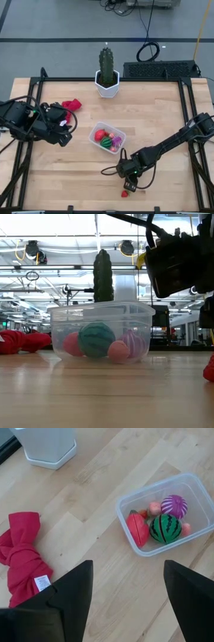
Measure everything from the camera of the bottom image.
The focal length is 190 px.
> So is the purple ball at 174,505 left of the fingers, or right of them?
right
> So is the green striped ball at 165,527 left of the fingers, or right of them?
right
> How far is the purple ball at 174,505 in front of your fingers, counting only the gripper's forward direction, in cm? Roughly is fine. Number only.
30
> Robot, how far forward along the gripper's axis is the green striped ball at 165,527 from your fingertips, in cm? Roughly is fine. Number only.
25
